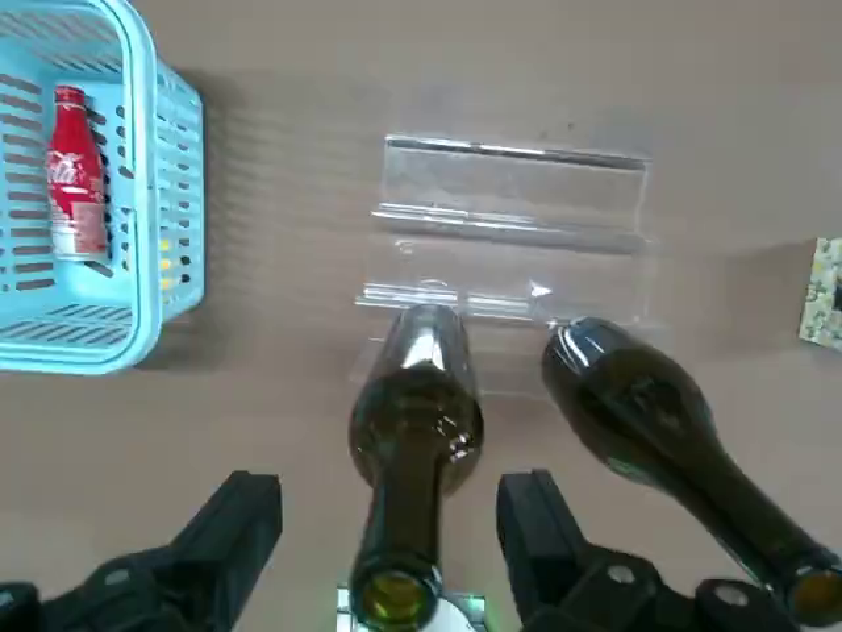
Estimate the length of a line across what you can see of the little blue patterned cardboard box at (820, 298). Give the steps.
True size ≈ 12.1 cm
Opposite edges: (820, 238), (820, 344)
Size in pixels = 344 - 238 = 106 px
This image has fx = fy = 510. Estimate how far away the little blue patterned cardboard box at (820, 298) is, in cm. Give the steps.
Depth = focal length · true size / size in pixels = 510 · 12.1 / 106 = 58.2 cm
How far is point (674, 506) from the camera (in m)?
0.649
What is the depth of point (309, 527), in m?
0.665
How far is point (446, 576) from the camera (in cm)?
67.5
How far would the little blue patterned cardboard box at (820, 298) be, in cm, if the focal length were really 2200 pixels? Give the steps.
Depth = focal length · true size / size in pixels = 2200 · 12.1 / 106 = 251.1 cm
